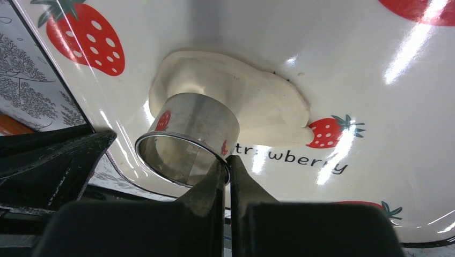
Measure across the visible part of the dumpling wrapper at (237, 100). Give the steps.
Actual size ≈ 11.1 cm
Endpoints: (156, 76), (307, 121)
Apparent size = √((307 − 156)² + (121 − 76)²) = 158 px
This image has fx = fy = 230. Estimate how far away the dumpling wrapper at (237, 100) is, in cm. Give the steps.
Depth = focal length × actual size / apparent size = 230 × 11.1 / 158 = 16.2 cm
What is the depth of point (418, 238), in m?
0.261
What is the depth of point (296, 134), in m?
0.173
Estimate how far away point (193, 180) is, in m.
0.152
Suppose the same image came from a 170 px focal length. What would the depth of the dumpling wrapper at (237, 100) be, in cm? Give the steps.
Depth = focal length × actual size / apparent size = 170 × 11.1 / 158 = 11.9 cm
